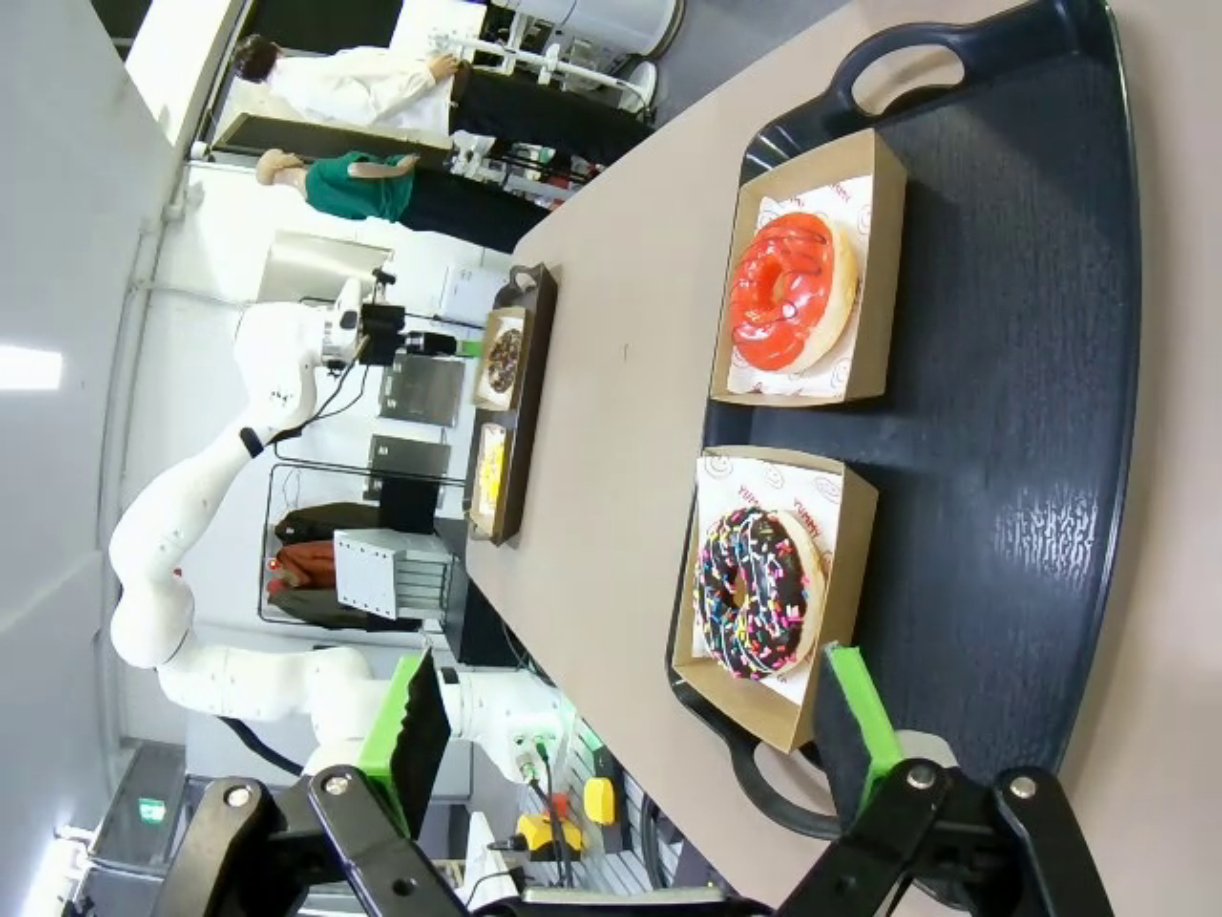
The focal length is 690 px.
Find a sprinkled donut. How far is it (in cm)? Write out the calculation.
Location: (757, 572)
Opposite edges: (749, 676), (767, 513)
Size in pixels = √((767 − 749)² + (676 − 513)²) = 164 px
Actual size ≈ 8.8 cm
Distance from the camera = focal length × actual size ÷ size in pixels = 690 × 8.8 ÷ 164 = 37.0 cm
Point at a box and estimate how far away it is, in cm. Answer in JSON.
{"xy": [850, 371], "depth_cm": 32.3}
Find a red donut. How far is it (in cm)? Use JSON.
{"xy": [795, 276], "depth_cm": 37.1}
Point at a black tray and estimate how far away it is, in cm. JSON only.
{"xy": [995, 440], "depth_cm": 26.7}
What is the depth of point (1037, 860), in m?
0.072
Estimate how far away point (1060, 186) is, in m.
0.237
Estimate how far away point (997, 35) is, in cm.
24.7
